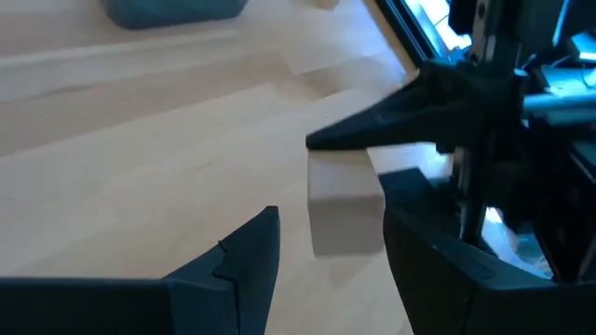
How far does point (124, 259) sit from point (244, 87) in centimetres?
24.8

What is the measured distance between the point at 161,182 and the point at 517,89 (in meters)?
0.304

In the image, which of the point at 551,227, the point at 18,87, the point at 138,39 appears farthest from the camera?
the point at 138,39

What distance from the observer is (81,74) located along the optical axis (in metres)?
0.307

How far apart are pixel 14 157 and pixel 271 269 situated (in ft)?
0.966

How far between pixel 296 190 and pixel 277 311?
0.144 meters

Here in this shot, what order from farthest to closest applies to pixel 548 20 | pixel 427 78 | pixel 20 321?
pixel 427 78, pixel 548 20, pixel 20 321

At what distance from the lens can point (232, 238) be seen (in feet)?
0.261

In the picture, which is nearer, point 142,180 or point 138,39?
point 142,180

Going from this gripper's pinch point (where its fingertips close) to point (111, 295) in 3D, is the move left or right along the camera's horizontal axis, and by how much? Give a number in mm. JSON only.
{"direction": "left", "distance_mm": 33}

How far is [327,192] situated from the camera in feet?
0.401

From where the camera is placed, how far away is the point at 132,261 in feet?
0.906

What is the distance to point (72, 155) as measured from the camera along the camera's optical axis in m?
0.280

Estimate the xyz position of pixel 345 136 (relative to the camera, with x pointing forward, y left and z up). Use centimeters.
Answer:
(15.1, -2.3, 1.7)

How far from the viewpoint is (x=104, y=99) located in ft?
1.020

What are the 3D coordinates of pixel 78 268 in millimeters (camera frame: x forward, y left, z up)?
(255, 190, -83)

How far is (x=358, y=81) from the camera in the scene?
0.531m

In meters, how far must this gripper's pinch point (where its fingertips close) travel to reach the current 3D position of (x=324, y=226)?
0.015

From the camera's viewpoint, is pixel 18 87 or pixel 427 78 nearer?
pixel 427 78

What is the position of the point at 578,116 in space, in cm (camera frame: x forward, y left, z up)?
(14.1, -13.2, 2.6)

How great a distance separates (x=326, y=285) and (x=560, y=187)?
0.279 metres

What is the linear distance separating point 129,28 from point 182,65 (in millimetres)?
69

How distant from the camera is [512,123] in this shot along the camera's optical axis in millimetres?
141

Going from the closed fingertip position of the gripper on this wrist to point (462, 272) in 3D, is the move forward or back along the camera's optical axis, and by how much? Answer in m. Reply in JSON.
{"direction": "back", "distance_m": 0.048}

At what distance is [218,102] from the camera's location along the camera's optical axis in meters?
0.376

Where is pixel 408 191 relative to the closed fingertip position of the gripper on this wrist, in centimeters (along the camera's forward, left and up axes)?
(7.3, -5.5, 0.7)

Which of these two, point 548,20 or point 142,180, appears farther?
point 142,180
